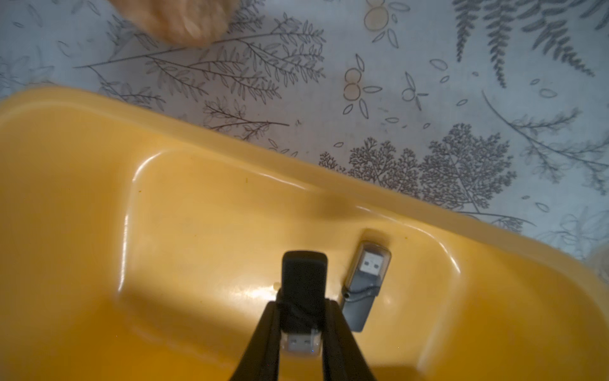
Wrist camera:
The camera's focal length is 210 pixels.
What depth would a depth sensor at the camera report for point (x=485, y=162)? Roughly is fine.
Answer: About 12 centimeters.
Between the box floor at pixel (x=197, y=231) and the grey drive at pixel (x=362, y=290), what's the distance? Roughly is fine.
Answer: About 11 centimeters.
The grey drive at pixel (x=362, y=290) and the usb flash drive at pixel (x=301, y=344): which is further from the camera?
Answer: The grey drive.
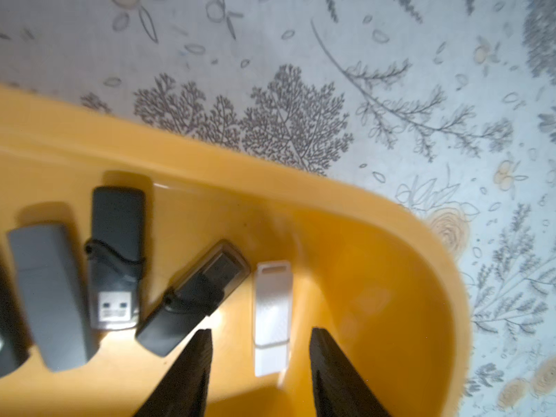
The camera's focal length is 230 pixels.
What depth would a depth sensor at the camera report for the white drive at pixel (x=271, y=314)? Roughly is fine.
Answer: About 11 centimeters.
Between the white drive at pixel (x=271, y=314) and point (x=344, y=88), what's the distance? Roughly is fine.
Answer: About 10 centimeters.
Point (x=175, y=25) and point (x=344, y=88): which is further from the camera?
Answer: Point (x=344, y=88).
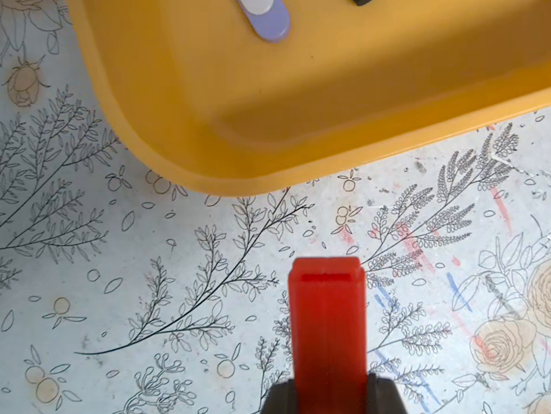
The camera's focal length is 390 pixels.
What depth would a depth sensor at the camera report for the red flash drive at pixel (x=326, y=319)? Roughly is fine.
Answer: About 8 centimeters.
Between the red flash drive at pixel (x=326, y=319) and point (x=121, y=394), what's the distance? Roughly is fine.
Answer: About 18 centimeters.
Point (x=285, y=50) and point (x=20, y=245): which is further from the camera?
Answer: Point (x=20, y=245).
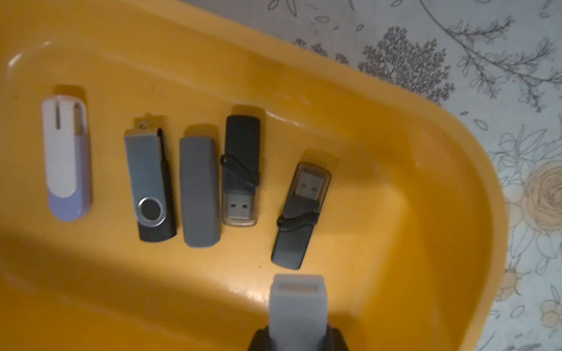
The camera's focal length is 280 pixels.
What depth would a depth sensor at the camera report for the white flash drive at pixel (x=297, y=311)? Roughly is fine.
Answer: About 8 centimeters.
Between point (x=50, y=312) and the white flash drive at pixel (x=297, y=311), what's the distance? Roughly is fine.
Answer: About 16 centimeters.
